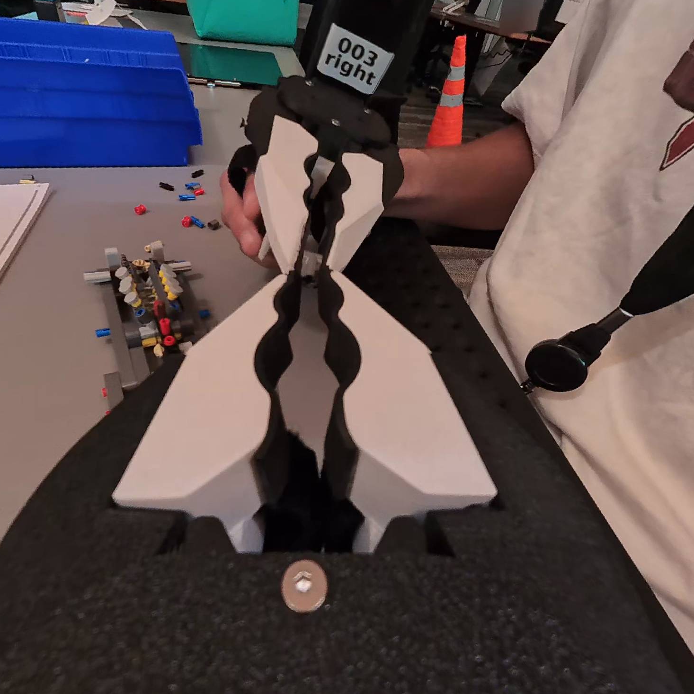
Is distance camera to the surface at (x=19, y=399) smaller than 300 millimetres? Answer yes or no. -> Yes.
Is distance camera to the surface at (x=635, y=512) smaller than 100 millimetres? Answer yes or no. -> No.
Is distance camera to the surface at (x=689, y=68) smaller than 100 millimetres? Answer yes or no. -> No.
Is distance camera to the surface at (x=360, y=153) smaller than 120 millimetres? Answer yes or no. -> No.
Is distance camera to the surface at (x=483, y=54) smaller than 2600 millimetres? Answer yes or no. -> No.
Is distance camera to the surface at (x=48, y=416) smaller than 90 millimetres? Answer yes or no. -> No.
